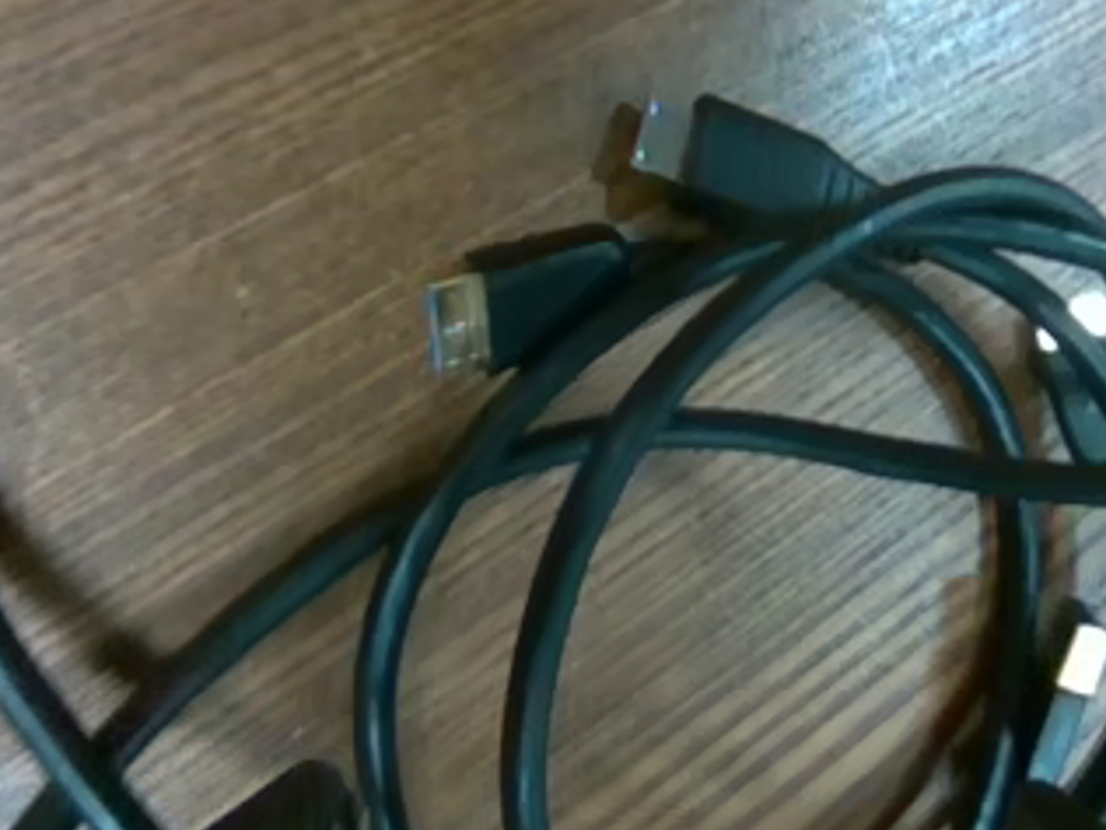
**To pick up the plug at (530, 285), how wide is it across?**
0.6 inches

**Quick one: depth of the plug at (530, 285)?
(a) 5.6 inches (b) 1.6 inches (c) 3.0 inches**
a

**What's the biggest dimension of the plug at (530, 285)?
(a) 0.2 inches (b) 1.0 inches (c) 0.3 inches (d) 0.6 inches**
b

